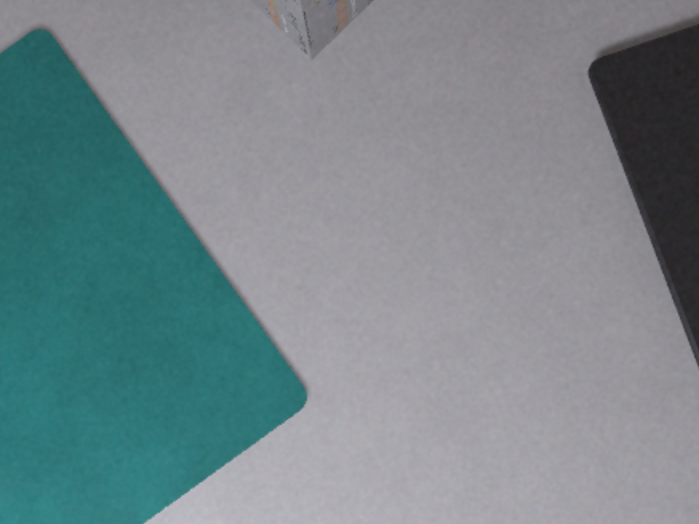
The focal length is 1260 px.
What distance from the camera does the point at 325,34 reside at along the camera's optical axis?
0.943 metres

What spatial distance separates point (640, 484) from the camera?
0.916m

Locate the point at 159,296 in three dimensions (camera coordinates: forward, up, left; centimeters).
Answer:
(94.3, -2.6, 14.3)

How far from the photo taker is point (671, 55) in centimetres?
94.8

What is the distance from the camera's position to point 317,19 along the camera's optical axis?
35.44 inches

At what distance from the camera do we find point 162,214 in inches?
37.48

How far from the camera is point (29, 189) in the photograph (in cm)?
95.8

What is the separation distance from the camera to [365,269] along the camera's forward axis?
944mm

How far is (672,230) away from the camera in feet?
3.050

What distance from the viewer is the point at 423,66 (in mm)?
965
